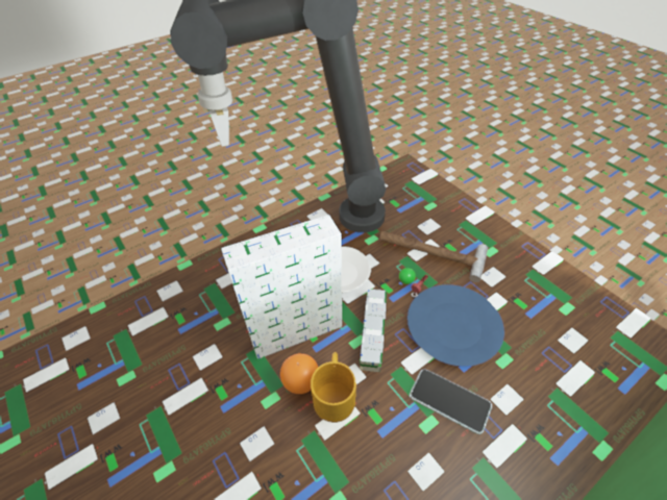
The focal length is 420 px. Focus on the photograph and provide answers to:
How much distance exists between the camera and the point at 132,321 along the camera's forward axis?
3.214 ft

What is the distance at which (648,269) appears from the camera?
222.2 cm

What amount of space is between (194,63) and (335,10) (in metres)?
0.276

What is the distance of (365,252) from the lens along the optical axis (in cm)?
110.8

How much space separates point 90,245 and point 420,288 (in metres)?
2.163

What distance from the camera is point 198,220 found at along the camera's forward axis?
2.551m

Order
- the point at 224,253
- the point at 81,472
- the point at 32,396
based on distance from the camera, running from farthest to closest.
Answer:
the point at 32,396
the point at 81,472
the point at 224,253

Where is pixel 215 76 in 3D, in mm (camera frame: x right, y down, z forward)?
(-237, -347, 836)

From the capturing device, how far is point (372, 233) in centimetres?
115.4

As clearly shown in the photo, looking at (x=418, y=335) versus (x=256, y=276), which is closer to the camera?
(x=256, y=276)

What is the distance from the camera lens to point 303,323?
0.883 metres

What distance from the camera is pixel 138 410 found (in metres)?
0.837

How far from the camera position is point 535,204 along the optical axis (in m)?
2.579

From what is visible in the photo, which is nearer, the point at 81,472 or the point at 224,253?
the point at 224,253

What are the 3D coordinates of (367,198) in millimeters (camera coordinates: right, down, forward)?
(87, -133, 1074)

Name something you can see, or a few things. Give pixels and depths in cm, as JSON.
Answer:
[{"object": "hammer", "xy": [443, 253], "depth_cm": 107.2}, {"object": "plate", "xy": [455, 325], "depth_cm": 94.9}, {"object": "box", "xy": [289, 283], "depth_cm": 77.0}]

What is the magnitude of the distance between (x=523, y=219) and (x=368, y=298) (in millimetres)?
1888

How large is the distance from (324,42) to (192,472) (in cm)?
83.8
